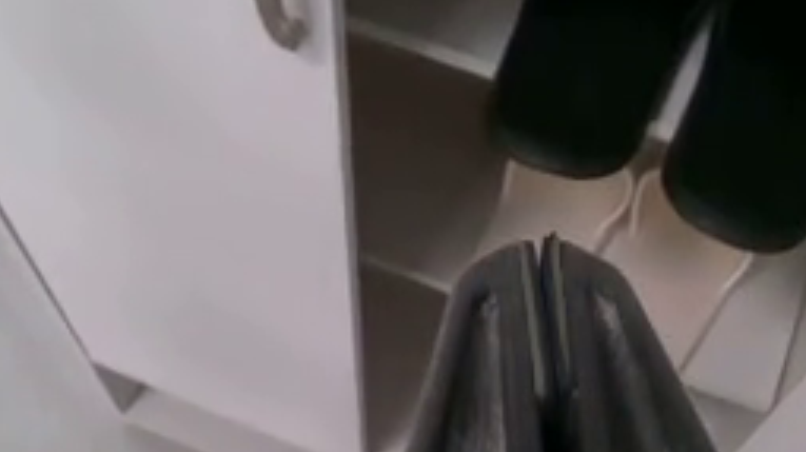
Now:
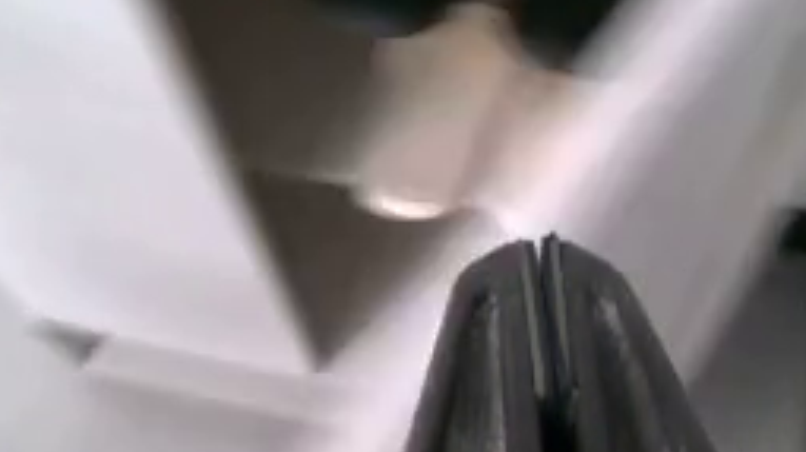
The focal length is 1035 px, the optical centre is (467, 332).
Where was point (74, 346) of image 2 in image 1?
[120, 393]
